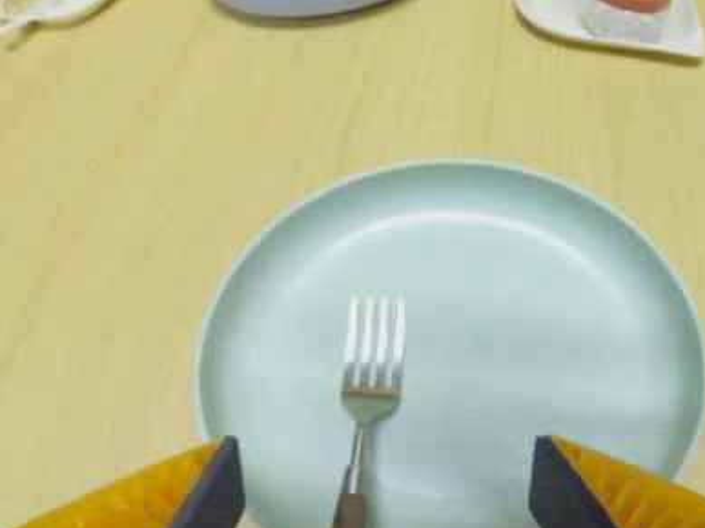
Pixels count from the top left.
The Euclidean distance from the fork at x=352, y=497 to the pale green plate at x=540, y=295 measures 13 cm.
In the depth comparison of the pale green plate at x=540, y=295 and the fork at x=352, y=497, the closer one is the fork.
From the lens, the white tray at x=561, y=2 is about 39 cm away.
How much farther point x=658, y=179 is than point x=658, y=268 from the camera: 6 cm.
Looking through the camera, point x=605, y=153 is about 30 cm away.
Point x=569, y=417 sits 22 cm from the camera.
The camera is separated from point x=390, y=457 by 22 cm.
